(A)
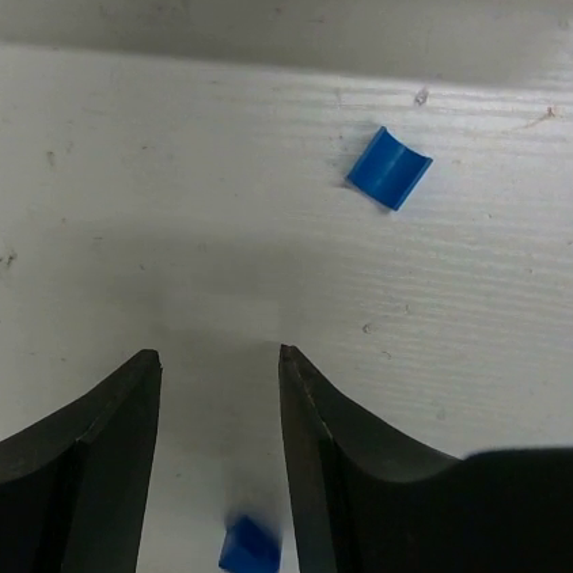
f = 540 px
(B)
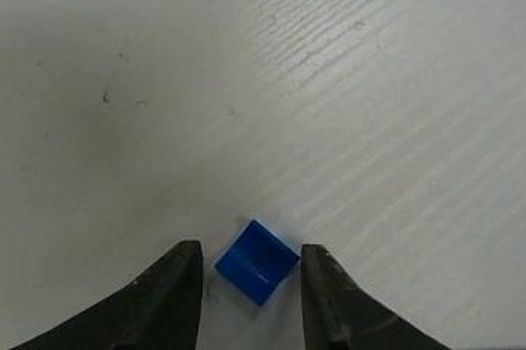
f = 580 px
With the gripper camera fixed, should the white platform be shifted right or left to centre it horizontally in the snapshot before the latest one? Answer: right
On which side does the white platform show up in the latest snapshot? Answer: right
